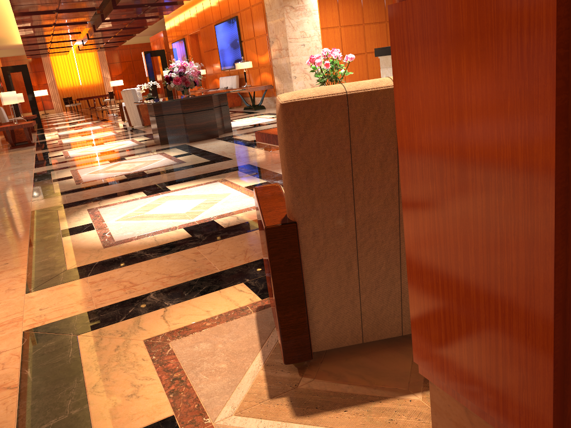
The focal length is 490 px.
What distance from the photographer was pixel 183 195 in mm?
4601

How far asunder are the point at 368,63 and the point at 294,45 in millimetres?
3213

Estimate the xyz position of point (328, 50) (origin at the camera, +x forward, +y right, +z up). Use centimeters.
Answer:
(391, 34, 114)

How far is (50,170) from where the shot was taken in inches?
287

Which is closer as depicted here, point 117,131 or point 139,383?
point 139,383

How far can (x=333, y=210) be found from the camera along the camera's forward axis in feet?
5.07

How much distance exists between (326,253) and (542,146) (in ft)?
3.19

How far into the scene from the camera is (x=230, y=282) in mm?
2553

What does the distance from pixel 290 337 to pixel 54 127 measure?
17.7 meters

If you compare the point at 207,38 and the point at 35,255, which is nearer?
the point at 35,255

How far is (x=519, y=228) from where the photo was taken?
0.75m

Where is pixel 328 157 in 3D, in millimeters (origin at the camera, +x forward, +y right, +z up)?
(1480, 129, 109)

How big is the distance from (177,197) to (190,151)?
2.81 meters

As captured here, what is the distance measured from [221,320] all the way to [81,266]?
1.34 m

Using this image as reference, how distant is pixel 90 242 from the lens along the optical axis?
3550 millimetres

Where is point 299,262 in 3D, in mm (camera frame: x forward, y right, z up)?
(1588, 44, -220)

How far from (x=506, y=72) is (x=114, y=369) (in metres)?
1.76

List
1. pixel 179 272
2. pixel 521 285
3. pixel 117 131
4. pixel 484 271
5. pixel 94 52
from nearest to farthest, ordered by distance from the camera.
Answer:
pixel 521 285 < pixel 484 271 < pixel 179 272 < pixel 117 131 < pixel 94 52

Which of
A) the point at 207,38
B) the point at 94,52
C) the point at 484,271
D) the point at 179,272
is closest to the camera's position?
the point at 484,271

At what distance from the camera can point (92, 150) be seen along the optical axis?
898 cm

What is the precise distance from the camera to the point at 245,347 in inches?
76.1

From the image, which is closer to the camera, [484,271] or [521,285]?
[521,285]

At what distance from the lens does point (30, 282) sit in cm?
292
